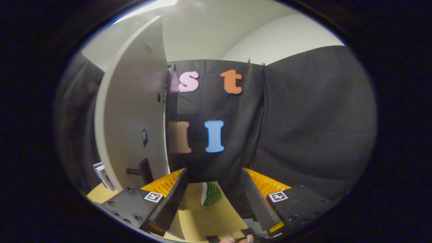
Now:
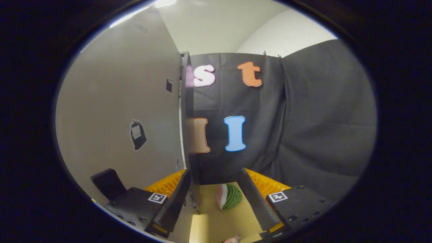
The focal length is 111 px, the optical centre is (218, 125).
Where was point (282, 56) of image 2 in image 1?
[266, 64]
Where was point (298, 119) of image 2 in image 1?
[274, 125]
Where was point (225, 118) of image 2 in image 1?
[205, 123]
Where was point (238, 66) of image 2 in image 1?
[221, 74]
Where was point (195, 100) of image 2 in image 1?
[179, 104]
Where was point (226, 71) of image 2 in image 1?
[209, 78]
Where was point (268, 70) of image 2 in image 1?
[249, 78]
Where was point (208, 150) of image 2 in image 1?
[189, 150]
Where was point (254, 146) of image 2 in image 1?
[232, 149]
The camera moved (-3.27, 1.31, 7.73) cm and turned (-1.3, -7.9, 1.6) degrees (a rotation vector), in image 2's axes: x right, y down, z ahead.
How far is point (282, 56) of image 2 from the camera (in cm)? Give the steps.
Same point in image 1: (266, 64)
Lens distortion: too large to triangulate
Depth by eye ≈ 71.4 cm
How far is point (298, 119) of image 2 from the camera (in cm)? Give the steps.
Same point in image 1: (274, 125)
Lens distortion: too large to triangulate
Depth by eye ≈ 63.6 cm
